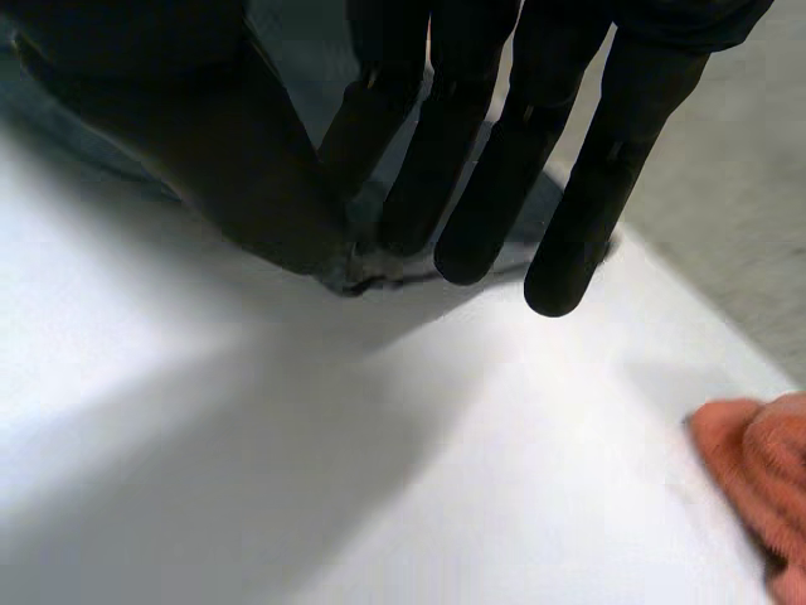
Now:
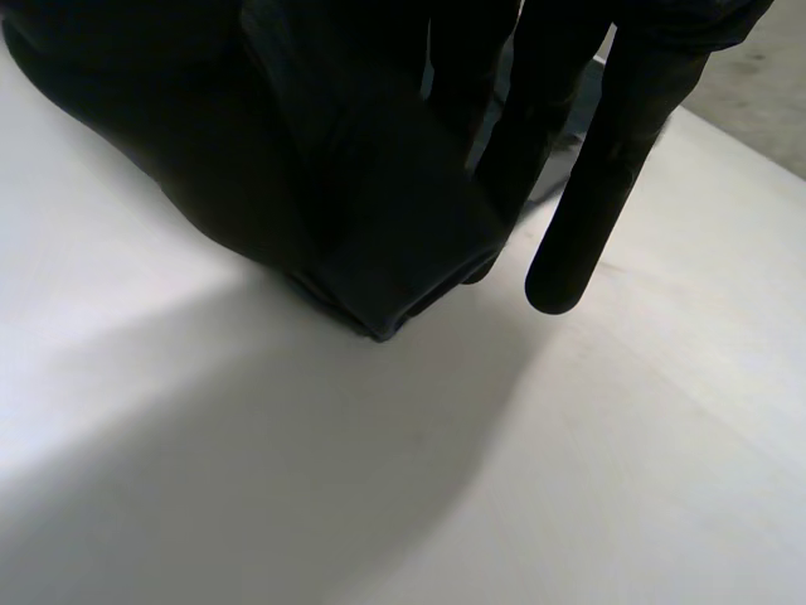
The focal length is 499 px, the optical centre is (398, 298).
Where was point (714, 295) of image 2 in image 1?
[496, 385]
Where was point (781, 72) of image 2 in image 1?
[659, 167]
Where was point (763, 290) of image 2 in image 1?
[556, 382]
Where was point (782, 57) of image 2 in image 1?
[661, 154]
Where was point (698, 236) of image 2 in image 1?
[513, 321]
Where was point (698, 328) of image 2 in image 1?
[457, 419]
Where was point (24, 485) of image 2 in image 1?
out of view
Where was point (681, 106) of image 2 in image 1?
hidden
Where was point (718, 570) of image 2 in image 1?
out of view
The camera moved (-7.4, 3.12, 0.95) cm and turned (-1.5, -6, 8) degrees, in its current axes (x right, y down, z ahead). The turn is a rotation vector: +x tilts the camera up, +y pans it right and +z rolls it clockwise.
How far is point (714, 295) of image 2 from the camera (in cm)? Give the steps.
In image 1: (496, 385)
Lens distortion: small
Corrected for the turn = (496, 385) rotated by (1.5, 6, -8) degrees = (562, 355)
Parallax in x = 562 - 714 = -152 px
Pixels from centre = 562 - 398 = 164 px
Depth = (focal length × move right - pixels from centre × move ahead) / parallax = (499 × (-7.4) - 164 × 0.95) / (-152) = (-3692.6 - 155.8) / (-152) = -3848.4 / (-152) = 25.3 cm
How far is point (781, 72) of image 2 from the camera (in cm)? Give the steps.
In image 1: (659, 167)
Lens distortion: small
Corrected for the turn = (659, 167) rotated by (1.5, 6, -8) degrees = (708, 103)
Parallax in x = 708 - 781 = -73 px
Pixels from centre = 708 - 398 = 310 px
Depth = (focal length × move right - pixels from centre × move ahead) / parallax = (499 × (-7.4) - 310 × 0.95) / (-73) = (-3692.6 - 294.5) / (-73) = -3987.1 / (-73) = 54.6 cm
